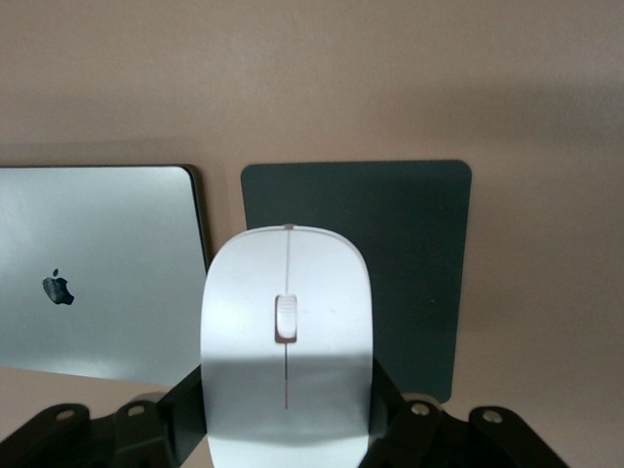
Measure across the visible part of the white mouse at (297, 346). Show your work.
Physical size ≈ 5.4 cm
Edge pixels: (201, 346), (371, 346)
Size in pixels = 371 - 201 = 170 px
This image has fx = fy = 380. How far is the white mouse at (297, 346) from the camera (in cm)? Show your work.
Distance = focal length × physical size / size in pixels = 380 × 5.4 / 170 = 12.1 cm
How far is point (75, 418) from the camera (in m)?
0.103
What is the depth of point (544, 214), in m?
0.253
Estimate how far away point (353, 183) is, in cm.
26.8
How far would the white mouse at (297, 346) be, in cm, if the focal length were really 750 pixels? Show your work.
Distance = focal length × physical size / size in pixels = 750 × 5.4 / 170 = 23.8 cm
